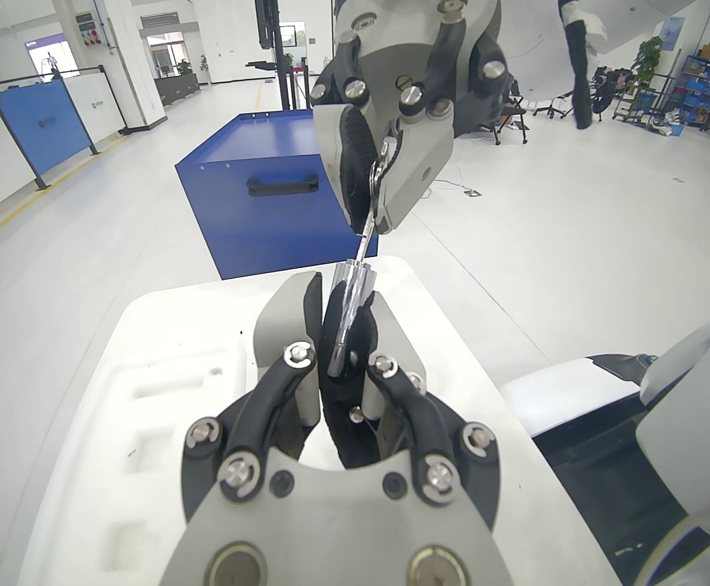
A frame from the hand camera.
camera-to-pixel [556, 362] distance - 110.9 cm.
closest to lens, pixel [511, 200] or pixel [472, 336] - Pixel [472, 336].
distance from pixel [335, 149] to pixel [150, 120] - 667.6 cm.
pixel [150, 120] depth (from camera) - 472.3 cm.
